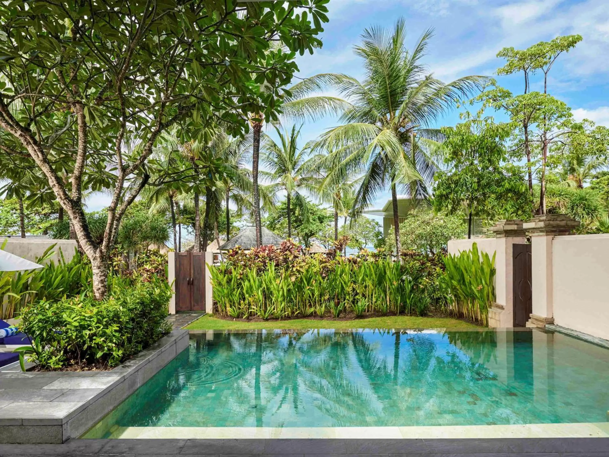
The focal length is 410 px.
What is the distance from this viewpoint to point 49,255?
7824 millimetres

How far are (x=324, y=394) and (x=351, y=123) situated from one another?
1123 cm

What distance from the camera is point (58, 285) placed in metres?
7.16

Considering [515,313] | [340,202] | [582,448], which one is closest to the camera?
[582,448]

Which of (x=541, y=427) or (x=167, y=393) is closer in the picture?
(x=541, y=427)

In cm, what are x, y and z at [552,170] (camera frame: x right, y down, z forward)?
(878, -204, 1466)

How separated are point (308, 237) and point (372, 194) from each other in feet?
52.4

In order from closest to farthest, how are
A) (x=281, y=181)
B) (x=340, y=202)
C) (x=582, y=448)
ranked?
1. (x=582, y=448)
2. (x=281, y=181)
3. (x=340, y=202)

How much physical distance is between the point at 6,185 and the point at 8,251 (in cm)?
310

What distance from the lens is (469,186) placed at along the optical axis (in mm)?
11070

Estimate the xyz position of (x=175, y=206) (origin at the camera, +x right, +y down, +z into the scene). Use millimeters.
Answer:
(-8814, -1521, 28297)

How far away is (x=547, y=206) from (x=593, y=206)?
2.86 m

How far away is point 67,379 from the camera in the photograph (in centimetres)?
338

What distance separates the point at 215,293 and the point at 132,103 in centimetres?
460

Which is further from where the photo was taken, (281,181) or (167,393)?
(281,181)

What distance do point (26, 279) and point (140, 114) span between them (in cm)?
320

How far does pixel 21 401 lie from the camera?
2.89 metres

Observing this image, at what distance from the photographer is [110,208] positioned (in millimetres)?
4371

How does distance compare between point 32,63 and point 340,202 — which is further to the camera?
point 340,202

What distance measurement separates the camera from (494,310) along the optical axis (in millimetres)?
7188

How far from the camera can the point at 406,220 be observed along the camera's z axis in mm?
17422

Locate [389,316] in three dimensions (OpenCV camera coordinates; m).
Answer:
(1.73, 1.78, 8.36)

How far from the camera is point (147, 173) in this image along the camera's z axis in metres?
4.82
